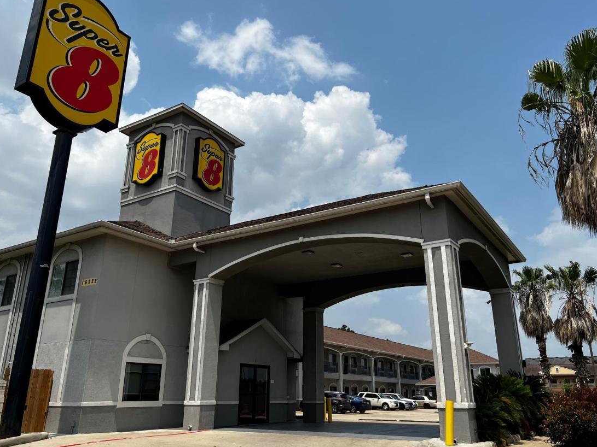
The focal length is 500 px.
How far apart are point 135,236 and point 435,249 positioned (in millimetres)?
10260

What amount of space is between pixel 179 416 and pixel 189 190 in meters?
9.77

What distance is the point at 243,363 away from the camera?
1994cm

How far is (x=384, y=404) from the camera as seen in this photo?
142ft

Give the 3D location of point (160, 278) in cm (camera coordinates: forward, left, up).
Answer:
(1861, 520, -207)

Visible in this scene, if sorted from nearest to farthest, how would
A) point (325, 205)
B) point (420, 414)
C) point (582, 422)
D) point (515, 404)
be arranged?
point (582, 422) → point (515, 404) → point (325, 205) → point (420, 414)

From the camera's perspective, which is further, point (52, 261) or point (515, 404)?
point (52, 261)

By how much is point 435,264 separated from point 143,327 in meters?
10.5

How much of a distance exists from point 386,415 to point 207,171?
21.8 metres

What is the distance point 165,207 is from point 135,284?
541 centimetres

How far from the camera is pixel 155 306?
18.2 metres

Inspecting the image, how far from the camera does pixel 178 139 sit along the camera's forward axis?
75.4 ft

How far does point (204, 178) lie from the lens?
23689 millimetres

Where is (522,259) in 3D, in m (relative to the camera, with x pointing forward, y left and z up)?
(19.60, -8.86, -1.44)

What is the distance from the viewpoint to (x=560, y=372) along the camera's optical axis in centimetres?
7576

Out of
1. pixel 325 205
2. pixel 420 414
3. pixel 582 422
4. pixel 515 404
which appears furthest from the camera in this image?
pixel 420 414

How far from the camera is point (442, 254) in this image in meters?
13.2

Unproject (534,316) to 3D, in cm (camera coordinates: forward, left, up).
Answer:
(3430, -1629, -641)

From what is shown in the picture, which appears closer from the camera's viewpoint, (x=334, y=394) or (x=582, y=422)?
(x=582, y=422)

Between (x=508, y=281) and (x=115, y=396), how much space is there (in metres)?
14.7

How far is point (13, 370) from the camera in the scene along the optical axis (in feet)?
41.2

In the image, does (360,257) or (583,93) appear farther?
(360,257)

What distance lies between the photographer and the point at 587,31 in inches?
566
